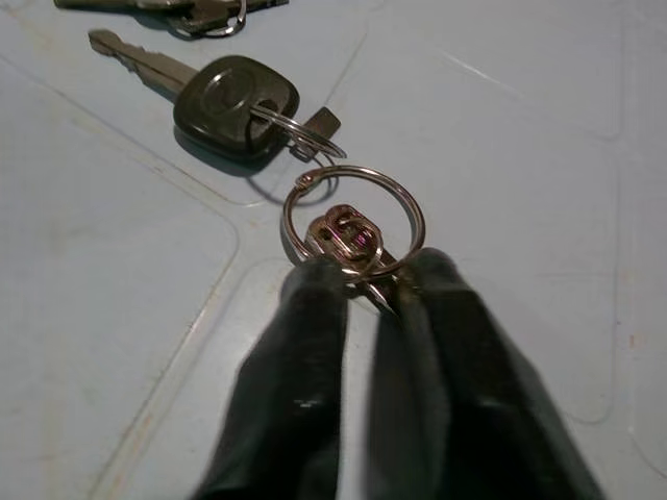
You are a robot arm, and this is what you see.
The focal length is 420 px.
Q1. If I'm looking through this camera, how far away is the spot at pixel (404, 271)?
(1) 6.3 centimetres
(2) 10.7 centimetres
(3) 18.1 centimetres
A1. 2

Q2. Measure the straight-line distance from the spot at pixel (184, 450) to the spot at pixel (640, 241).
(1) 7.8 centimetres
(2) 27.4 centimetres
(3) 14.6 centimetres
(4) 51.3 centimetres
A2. 3

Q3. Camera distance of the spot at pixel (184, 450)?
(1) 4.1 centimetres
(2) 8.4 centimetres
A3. 2

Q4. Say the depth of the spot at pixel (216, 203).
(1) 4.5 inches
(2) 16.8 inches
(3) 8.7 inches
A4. 1

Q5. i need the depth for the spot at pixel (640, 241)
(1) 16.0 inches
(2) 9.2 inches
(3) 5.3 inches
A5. 3

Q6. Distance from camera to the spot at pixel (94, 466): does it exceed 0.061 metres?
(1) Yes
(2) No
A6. 1

